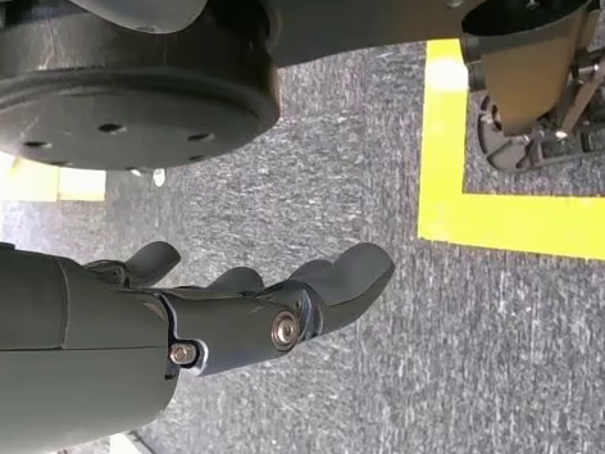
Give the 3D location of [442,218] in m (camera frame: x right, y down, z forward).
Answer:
(0.171, -0.011, 0.740)

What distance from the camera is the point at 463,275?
2.370 ft

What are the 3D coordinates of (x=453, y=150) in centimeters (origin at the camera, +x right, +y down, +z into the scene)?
(18.3, -9.5, 73.2)

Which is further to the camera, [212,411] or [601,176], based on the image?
[212,411]

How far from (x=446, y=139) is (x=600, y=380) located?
31.1 cm

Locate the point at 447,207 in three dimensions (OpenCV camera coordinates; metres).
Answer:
(0.177, -0.026, 0.737)

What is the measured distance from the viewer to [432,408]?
0.75m

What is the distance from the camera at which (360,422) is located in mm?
817

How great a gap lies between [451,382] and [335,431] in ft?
0.68

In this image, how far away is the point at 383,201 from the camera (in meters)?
0.80

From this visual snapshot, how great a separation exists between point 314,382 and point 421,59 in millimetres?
484

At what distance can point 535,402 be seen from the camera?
66.6cm

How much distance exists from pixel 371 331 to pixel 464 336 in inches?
5.27

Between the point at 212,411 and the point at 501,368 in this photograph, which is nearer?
the point at 501,368

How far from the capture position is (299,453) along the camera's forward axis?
0.89 m

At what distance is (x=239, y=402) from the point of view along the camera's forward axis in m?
0.99

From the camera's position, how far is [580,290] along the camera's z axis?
2.094 feet

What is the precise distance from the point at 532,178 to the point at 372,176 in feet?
0.69

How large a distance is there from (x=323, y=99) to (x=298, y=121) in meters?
0.06

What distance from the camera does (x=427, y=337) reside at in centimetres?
75.2
